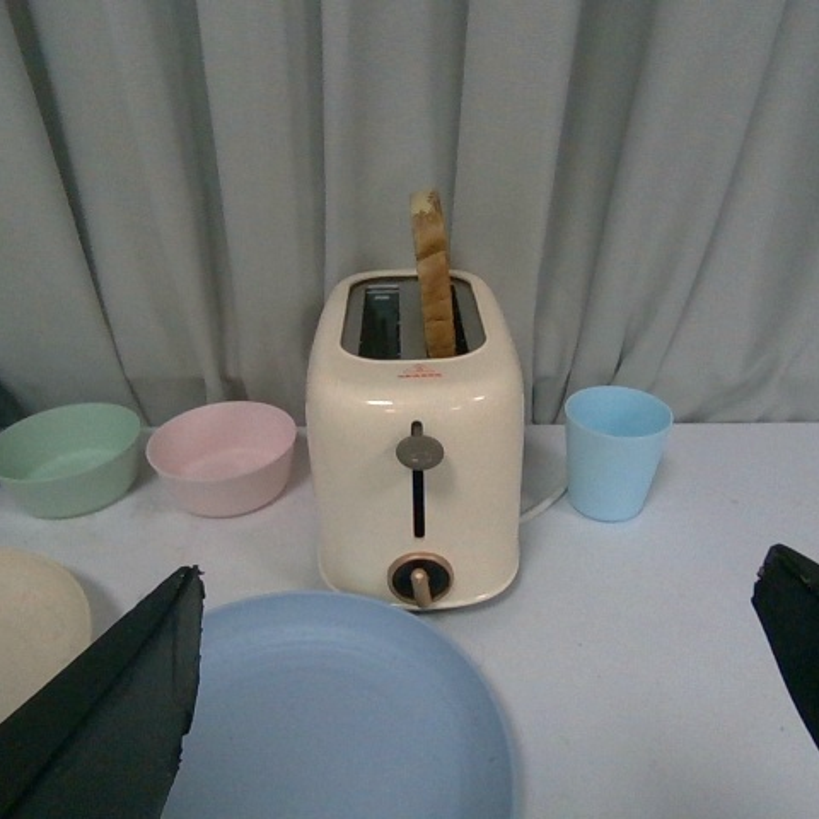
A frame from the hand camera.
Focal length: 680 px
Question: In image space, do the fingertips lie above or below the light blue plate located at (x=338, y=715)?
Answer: Above.

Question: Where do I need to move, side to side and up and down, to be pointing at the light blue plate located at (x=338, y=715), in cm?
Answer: 4.0 to the left, then 25.9 down

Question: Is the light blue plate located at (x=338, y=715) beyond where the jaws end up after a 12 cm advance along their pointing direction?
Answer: Yes.

